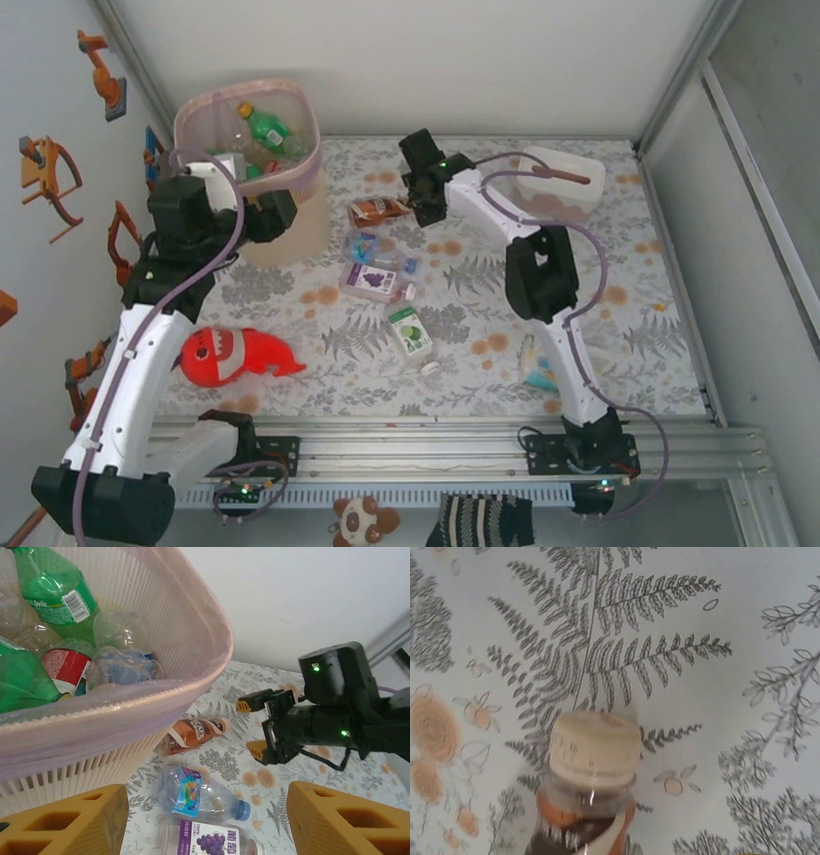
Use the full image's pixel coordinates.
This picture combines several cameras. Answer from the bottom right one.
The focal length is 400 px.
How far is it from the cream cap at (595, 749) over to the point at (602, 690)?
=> about 1.3 inches
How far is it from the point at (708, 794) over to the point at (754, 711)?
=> about 1.4 inches
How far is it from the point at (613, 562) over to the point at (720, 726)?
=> about 2.6 inches
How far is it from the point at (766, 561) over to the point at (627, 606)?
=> about 1.8 inches
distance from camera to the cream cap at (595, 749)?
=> about 5.0 inches
